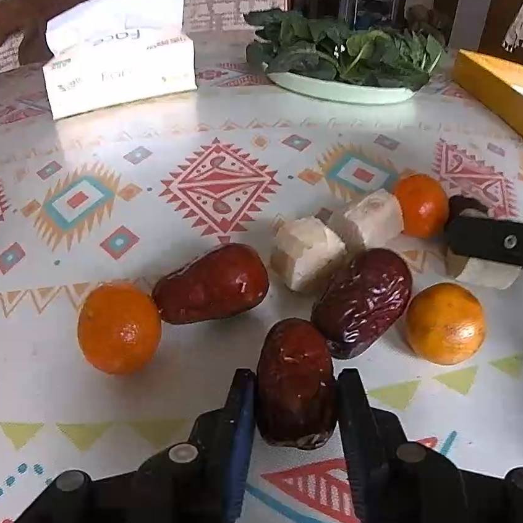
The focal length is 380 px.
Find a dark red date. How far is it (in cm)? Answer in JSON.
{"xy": [366, 295], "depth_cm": 13.9}
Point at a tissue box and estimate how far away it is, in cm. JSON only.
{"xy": [122, 67], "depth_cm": 26.3}
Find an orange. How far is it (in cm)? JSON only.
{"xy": [119, 332], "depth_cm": 11.8}
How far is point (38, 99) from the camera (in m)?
0.314
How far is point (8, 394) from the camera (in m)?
0.122
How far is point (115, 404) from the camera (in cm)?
12.8
